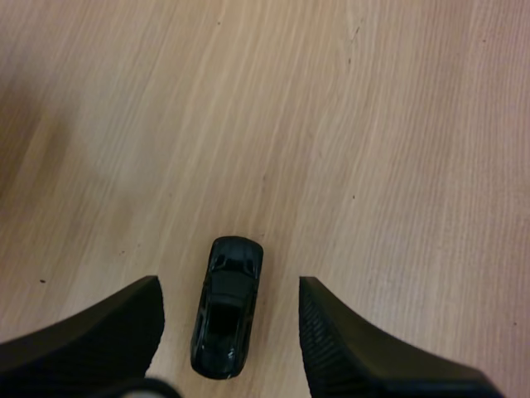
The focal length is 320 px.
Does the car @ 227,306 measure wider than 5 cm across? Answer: no
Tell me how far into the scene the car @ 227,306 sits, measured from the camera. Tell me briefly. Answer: In camera coordinates, the car @ 227,306 has a depth of 15.1 cm.
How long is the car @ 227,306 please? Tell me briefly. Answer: At full length, the car @ 227,306 measures close to 6.7 cm.
